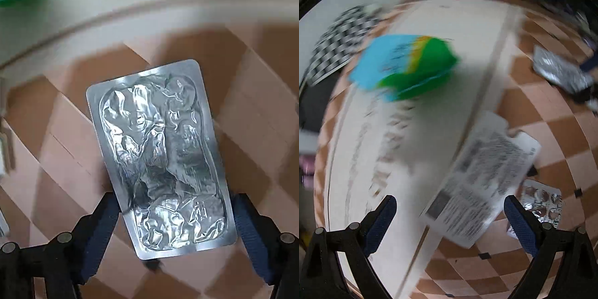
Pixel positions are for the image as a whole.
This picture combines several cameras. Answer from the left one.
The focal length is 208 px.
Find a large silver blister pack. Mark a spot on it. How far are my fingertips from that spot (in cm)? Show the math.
Where the fingertips would meet: pixel (177, 200), depth ~ 12.9 cm
Large silver blister pack: pixel (163, 157), depth ~ 11.7 cm
Ahead = object depth - fingertip depth = 11.7 - 12.9 = -1.2 cm
Right of the fingertips ~ -0.8 cm
Down from the fingertips ~ -2.9 cm
Total distance = sqrt(ahead**2 + right**2 + down**2) = sqrt((-1.2)**2 + (-0.8)**2 + (-2.9)**2) = 3.2 cm
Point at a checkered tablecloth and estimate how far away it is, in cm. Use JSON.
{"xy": [278, 123], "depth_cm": 12.0}
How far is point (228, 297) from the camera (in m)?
0.139
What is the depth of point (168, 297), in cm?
14.0
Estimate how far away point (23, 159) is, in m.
0.124
